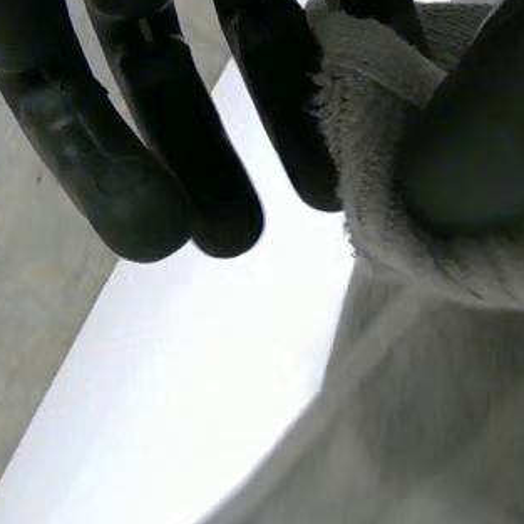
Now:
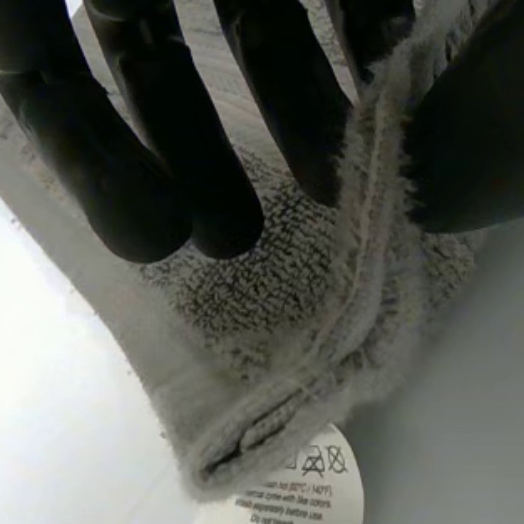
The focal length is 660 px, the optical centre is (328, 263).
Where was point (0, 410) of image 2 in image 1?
out of view
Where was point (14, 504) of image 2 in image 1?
out of view
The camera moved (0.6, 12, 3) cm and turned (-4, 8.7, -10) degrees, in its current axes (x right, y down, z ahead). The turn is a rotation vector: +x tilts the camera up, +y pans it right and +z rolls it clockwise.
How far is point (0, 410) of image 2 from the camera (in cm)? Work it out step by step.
Match in image 1: out of view, so can't triangulate
Estimated depth ≈ 21.8 cm
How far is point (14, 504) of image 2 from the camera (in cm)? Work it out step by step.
Match in image 1: out of view, so can't triangulate
Estimated depth ≈ 18.9 cm
